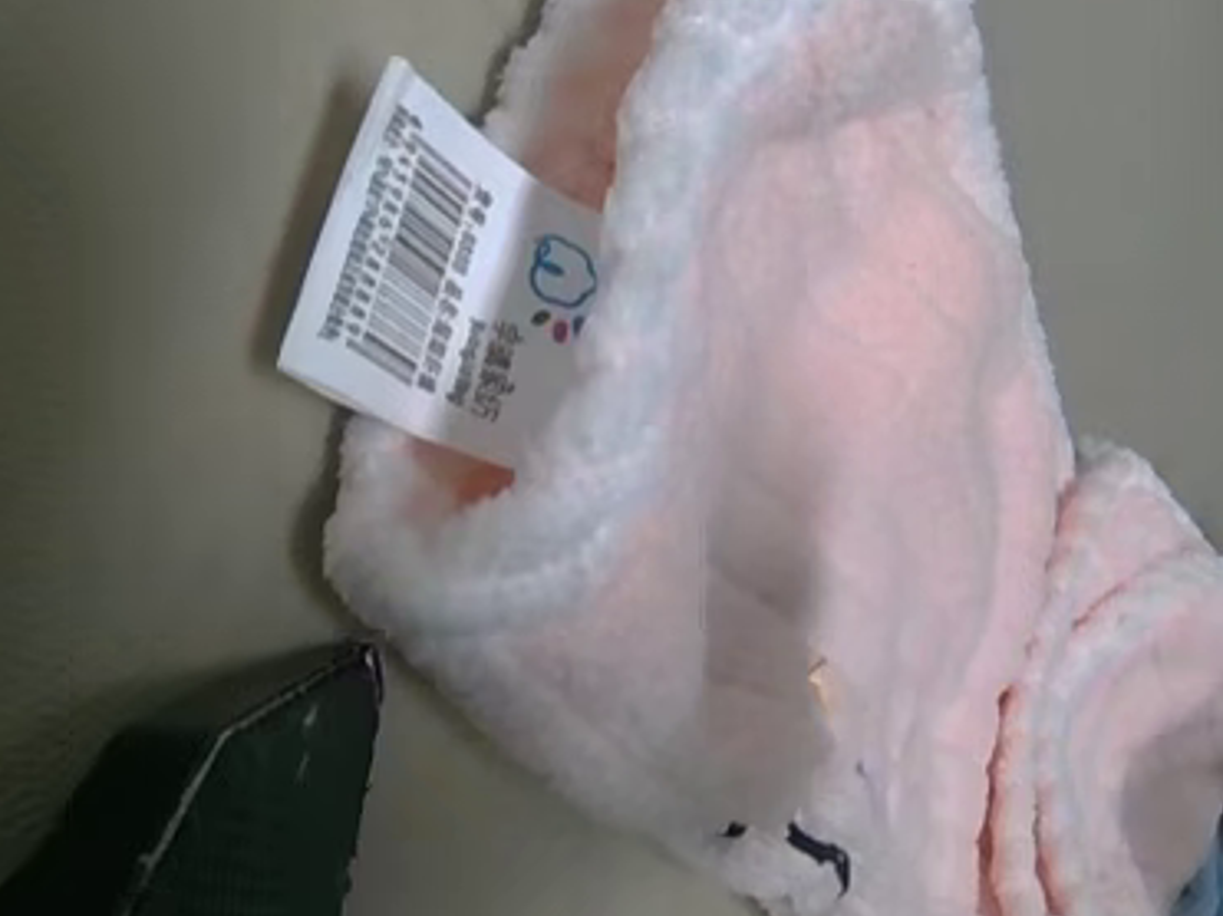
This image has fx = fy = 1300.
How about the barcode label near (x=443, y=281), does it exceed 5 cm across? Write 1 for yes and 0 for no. 0
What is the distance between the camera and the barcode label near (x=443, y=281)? Approximately 9.5 cm
